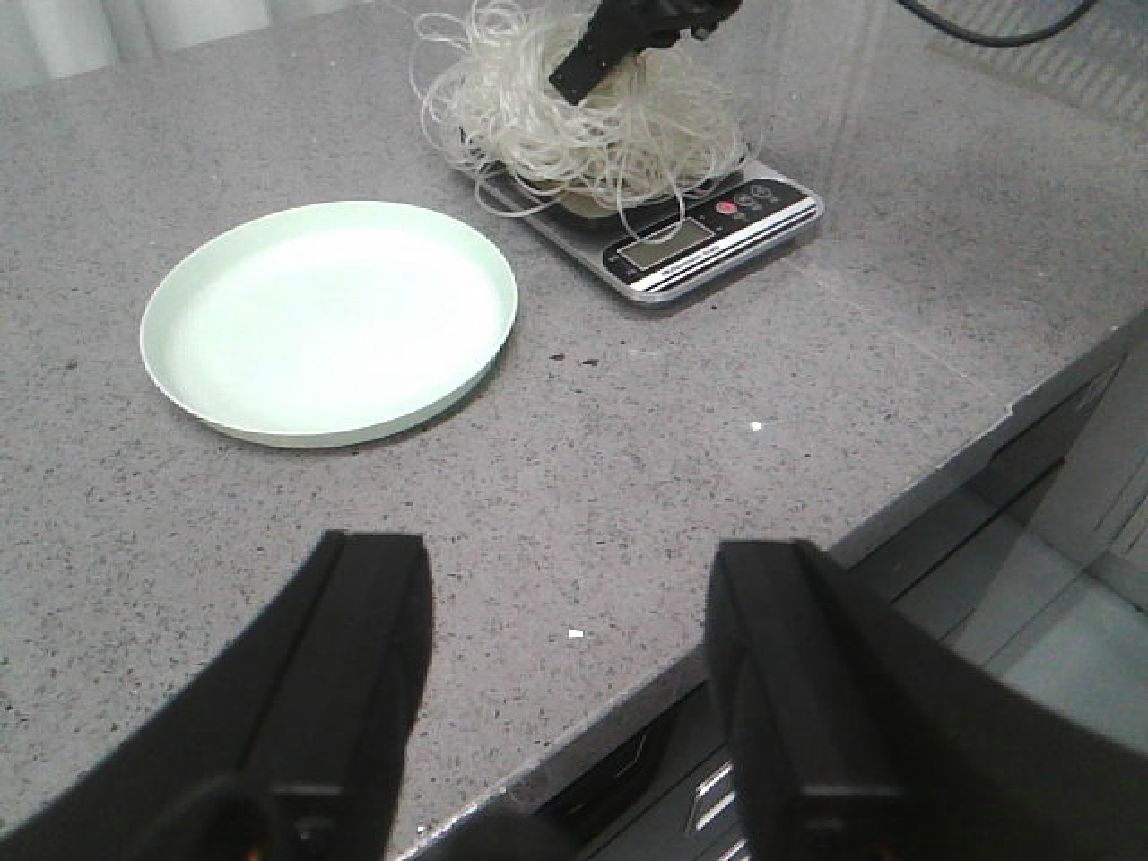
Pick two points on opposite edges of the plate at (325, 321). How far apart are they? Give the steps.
Physical size ~ 17.8 cm
Opposite edges: (142, 357), (517, 294)
Size in the image = sqrt((517 - 142)**2 + (357 - 294)**2) = 380 px
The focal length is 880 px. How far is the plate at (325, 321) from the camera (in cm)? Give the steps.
Depth = focal length * physical size / size in the image = 880 * 17.8 / 380 = 41.2 cm
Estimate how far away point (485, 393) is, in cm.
42.4
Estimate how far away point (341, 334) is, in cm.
45.0
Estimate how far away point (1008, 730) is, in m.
0.072
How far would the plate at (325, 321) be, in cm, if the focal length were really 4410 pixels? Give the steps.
Depth = focal length * physical size / size in the image = 4410 * 17.8 / 380 = 206.6 cm
